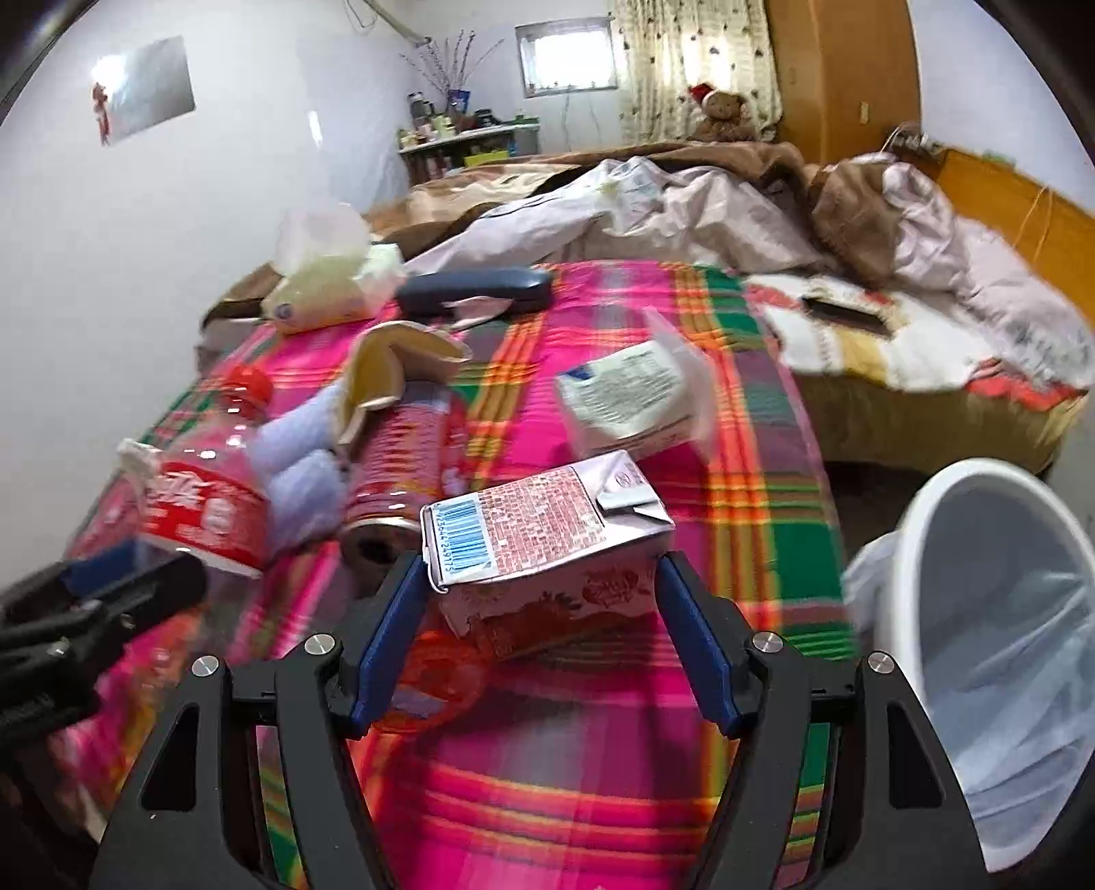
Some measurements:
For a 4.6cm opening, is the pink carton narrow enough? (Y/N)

N.

